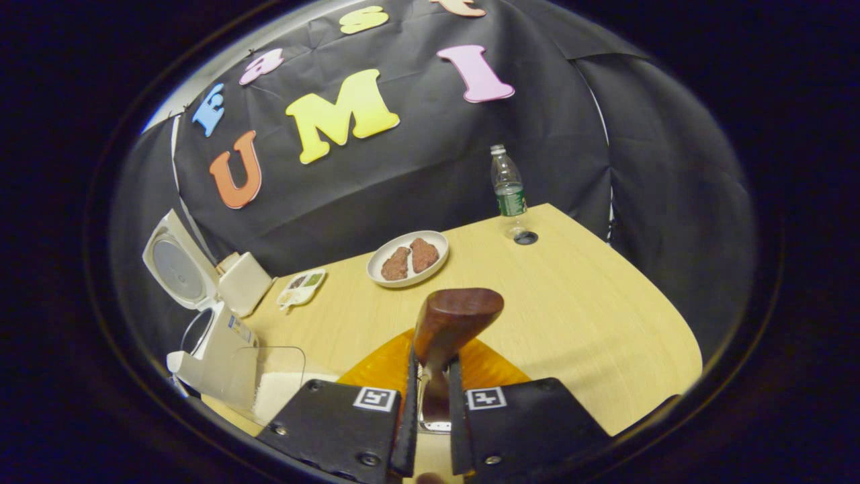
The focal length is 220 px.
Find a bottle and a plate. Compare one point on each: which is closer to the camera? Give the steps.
Bottle: at (506, 180), depth: about 38.5 cm
Plate: at (434, 237), depth: about 53.3 cm
Compare the depths: 38.5 < 53.3
Closer to the camera: bottle
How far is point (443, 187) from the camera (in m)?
0.633
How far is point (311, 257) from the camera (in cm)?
71.9
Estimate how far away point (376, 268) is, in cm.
50.2
